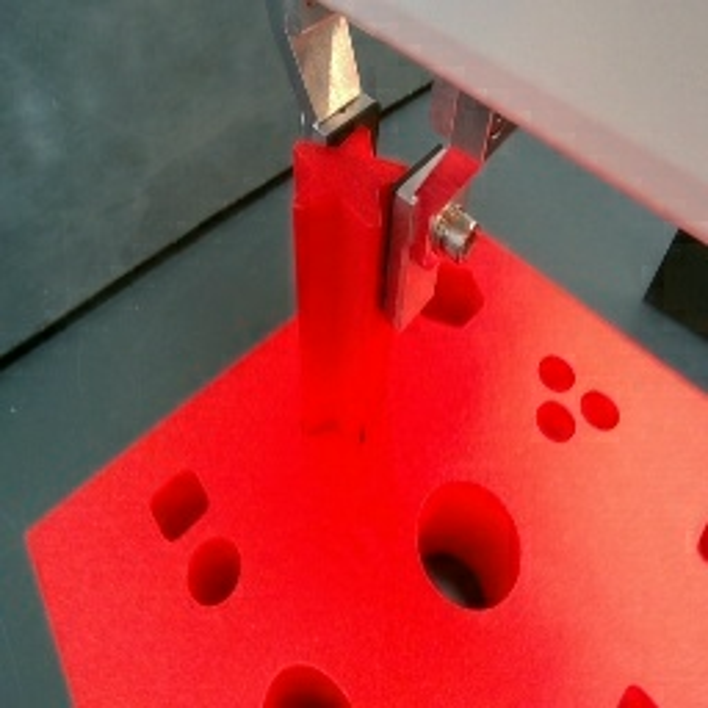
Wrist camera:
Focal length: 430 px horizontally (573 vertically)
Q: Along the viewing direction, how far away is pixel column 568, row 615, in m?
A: 0.138 m.
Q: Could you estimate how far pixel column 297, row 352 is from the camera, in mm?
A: 198 mm.
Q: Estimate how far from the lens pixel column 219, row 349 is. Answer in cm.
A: 26.6 cm.
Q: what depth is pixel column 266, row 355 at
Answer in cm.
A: 19.7 cm.
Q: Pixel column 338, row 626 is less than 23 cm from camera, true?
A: Yes.
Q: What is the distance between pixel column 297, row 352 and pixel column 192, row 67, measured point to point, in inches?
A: 8.6 in.
